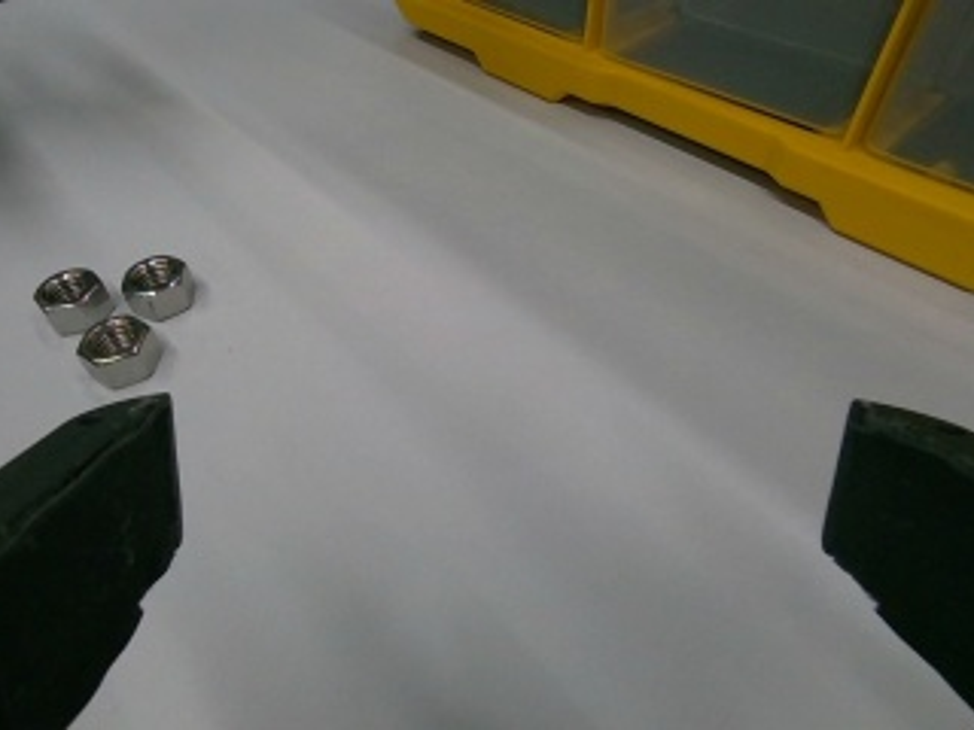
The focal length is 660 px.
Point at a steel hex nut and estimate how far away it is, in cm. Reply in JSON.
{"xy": [74, 299], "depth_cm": 22.8}
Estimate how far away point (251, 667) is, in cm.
15.0
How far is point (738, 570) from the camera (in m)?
0.158
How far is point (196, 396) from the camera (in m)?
0.205
